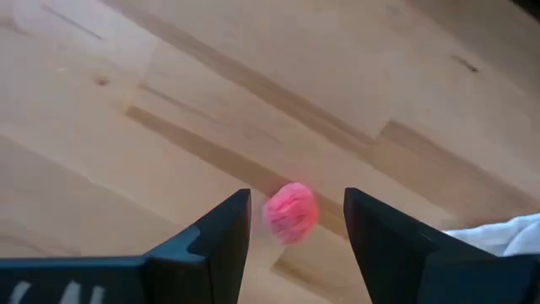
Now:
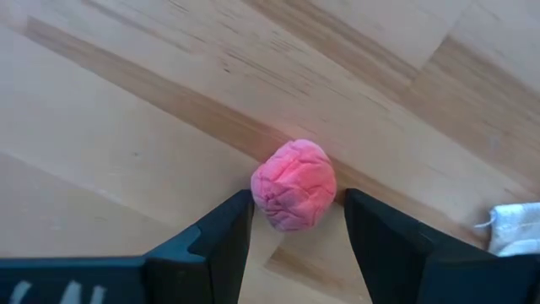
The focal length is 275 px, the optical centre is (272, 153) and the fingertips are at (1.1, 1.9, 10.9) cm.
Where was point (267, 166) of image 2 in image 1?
[273, 201]
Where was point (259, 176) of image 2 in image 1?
[267, 207]
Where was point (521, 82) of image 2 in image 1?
[445, 148]
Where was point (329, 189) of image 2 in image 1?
[314, 218]
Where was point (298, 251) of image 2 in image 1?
[295, 260]
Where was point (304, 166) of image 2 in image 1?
[297, 202]
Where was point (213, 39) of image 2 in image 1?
[240, 118]
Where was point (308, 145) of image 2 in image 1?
[300, 188]
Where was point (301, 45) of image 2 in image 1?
[296, 123]
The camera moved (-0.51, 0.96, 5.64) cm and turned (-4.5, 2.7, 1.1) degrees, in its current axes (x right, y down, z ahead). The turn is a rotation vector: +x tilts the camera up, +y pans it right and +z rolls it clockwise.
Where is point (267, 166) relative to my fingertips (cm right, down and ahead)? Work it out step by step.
In image 1: (273, 201)
Lens distortion: small
Corrected for the turn = (273, 201) rotated by (4.5, -2.7, -1.1) degrees = (261, 179)
Disparity in y = 179 - 166 = 13 px
Pixels from centre = 179 - 153 = 26 px
Depth = (focal length * move down - pixels from centre * move ahead) / disparity = (275 * 0.96 - 26 * 5.64) / 13 = (264 - 146.64) / 13 = 117.36 / 13 = 9.0 cm
Right of the camera = (x - centre x) * depth / focal length = (267 - 272) * 9.0 / 275 = -0.2 cm
Down from the camera = (y - centre y) * depth / focal length = (166 - 153) * 9.0 / 275 = 0.4 cm
From the fingertips = (right, down, depth) - fingertips = (-0.2, 0.4, 9.0) - (1.1, 1.9, 10.9) = (-1.3, -1.5, -1.9) cm
Between the fingers? no
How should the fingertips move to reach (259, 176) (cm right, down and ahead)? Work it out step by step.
In image 1: (267, 207)
Lens distortion: small
Corrected for the turn = (267, 207) rotated by (4.5, -2.7, -1.1) degrees = (255, 185)
Disparity in y = 185 - 176 = 9 px, too small to triangulate
Depth by eye: about 10.0 cm
Right of the camera = (x - centre x) * depth / focal length = (259 - 272) * 10.0 / 275 = -0.5 cm
Down from the camera = (y - centre y) * depth / focal length = (176 - 153) * 10.0 / 275 = 0.8 cm
From the fingertips = (right, down, depth) - fingertips = (-0.5, 0.8, 10.0) - (1.1, 1.9, 10.9) = (-1.6, -1.1, -0.9) cm
Between the fingers? maybe
